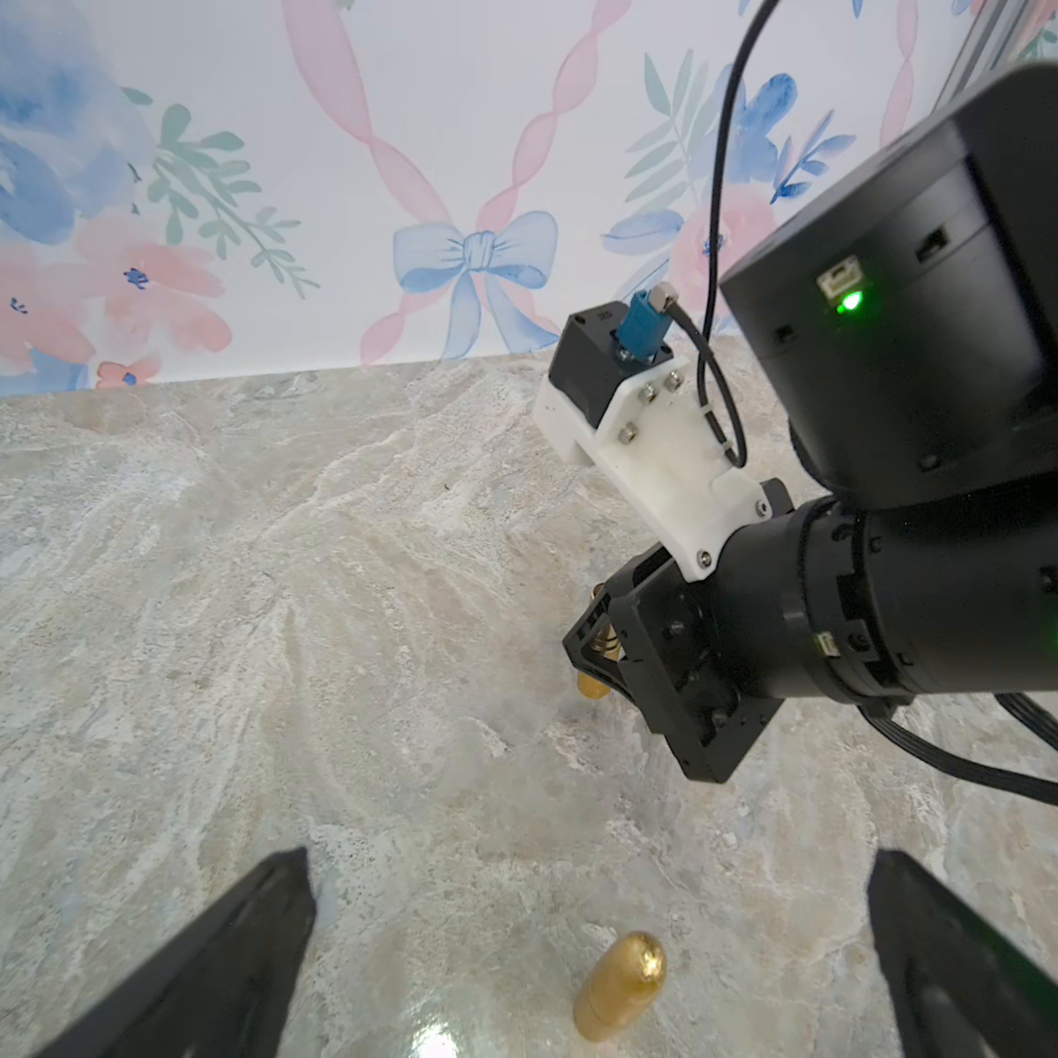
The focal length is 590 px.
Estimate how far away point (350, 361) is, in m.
0.50
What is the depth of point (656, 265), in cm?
58.6
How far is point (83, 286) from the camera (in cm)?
38.3
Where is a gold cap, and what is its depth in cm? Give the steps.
Pixel: (623, 986)
Opposite edges: (594, 968), (647, 1008)
Span in the image = sqrt((647 - 594)**2 + (1008 - 968)**2) = 66 px
Actual span ~ 2.0 cm
Depth = focal length * actual span / span in the image = 590 * 2.0 / 66 = 17.9 cm
